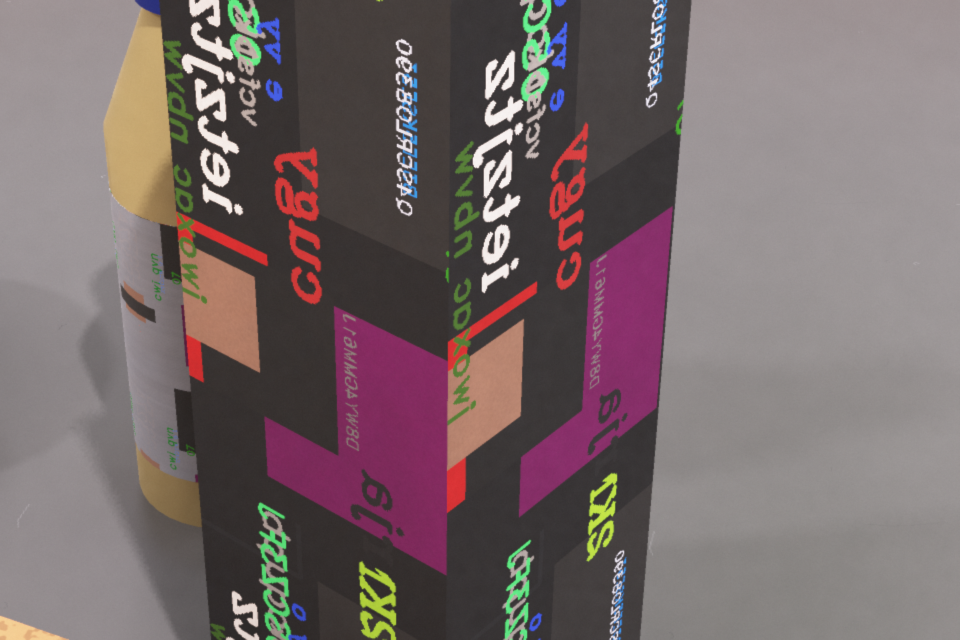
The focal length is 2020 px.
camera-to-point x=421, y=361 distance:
36.1 centimetres
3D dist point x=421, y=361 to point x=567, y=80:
5.6 centimetres
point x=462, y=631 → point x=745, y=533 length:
14.9 centimetres
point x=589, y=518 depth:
42.4 centimetres
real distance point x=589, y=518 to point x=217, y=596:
8.4 centimetres
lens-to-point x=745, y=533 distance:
52.8 centimetres
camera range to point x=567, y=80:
35.3 centimetres
